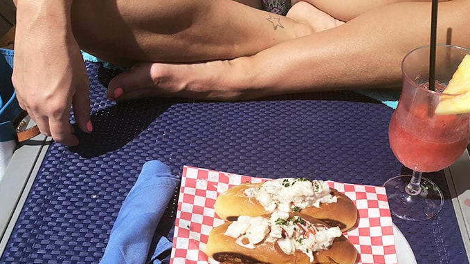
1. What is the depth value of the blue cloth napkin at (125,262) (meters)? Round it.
0.89 m
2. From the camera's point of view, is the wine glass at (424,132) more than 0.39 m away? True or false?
true
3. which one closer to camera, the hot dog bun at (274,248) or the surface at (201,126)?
the hot dog bun at (274,248)
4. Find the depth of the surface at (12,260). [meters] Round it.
0.92 m
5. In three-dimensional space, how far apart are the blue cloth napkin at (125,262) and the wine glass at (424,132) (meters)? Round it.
0.38 m
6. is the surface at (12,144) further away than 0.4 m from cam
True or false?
true
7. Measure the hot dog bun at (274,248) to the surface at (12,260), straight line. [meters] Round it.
0.31 m
